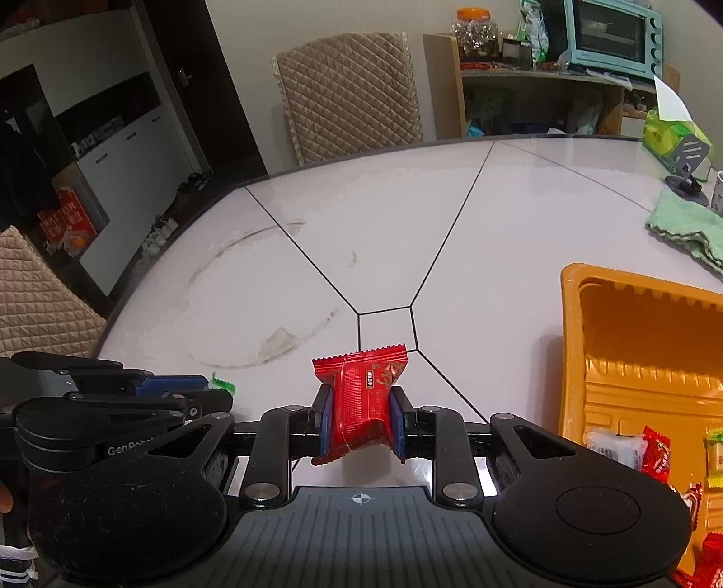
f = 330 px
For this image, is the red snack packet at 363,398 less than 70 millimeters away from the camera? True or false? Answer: False
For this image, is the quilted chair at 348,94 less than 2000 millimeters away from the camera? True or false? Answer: True
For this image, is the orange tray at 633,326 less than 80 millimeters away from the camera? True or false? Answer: False
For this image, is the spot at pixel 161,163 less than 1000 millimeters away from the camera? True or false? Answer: False
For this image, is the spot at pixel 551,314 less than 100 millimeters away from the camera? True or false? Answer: False
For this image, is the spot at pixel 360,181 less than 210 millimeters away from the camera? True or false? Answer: False
